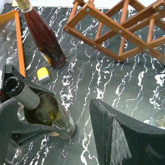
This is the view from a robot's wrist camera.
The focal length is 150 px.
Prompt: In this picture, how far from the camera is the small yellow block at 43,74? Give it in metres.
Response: 0.56 metres from the camera.

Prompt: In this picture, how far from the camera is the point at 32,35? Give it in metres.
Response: 0.44 metres from the camera.

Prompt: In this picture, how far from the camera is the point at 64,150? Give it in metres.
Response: 0.45 metres from the camera.

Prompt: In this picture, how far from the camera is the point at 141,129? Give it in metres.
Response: 0.07 metres from the camera.

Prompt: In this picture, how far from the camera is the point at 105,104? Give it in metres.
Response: 0.12 metres from the camera.

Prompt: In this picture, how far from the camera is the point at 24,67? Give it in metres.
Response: 0.60 metres from the camera.

